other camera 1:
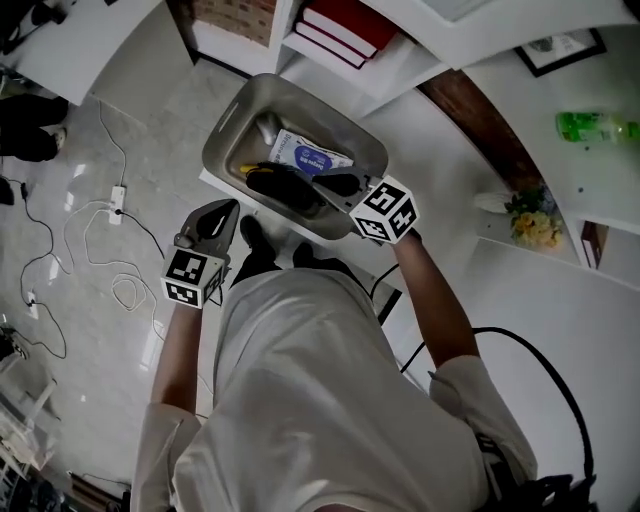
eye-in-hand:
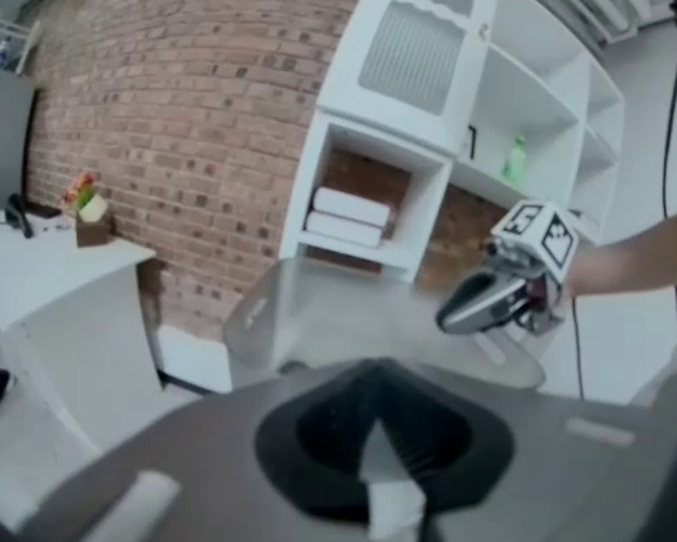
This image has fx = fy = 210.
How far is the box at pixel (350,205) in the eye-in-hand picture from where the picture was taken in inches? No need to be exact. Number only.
18

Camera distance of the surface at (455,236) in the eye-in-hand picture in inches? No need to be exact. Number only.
29

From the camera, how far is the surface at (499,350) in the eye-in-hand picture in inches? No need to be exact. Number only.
11

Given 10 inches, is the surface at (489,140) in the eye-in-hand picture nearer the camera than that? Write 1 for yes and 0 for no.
0

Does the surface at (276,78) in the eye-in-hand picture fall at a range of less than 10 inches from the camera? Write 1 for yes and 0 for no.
0

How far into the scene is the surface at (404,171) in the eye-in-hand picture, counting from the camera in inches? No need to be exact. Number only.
26

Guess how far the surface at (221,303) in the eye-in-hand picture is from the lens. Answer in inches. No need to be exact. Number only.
34

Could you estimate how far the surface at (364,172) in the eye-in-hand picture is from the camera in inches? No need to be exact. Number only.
26

